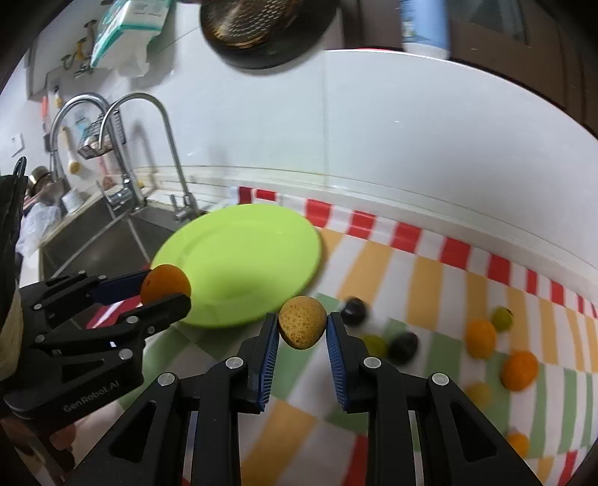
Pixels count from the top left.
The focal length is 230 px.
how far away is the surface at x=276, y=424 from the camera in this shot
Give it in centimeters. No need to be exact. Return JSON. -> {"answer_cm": 14}
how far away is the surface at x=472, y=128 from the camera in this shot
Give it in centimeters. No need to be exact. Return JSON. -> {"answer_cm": 18}
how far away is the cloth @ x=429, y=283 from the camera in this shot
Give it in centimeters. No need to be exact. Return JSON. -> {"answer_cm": 24}
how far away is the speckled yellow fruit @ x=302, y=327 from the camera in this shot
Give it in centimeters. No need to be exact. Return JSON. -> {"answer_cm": 11}
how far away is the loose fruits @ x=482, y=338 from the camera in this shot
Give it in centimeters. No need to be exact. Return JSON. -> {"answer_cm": 15}
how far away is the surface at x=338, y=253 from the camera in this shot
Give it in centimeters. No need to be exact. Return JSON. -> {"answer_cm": 29}
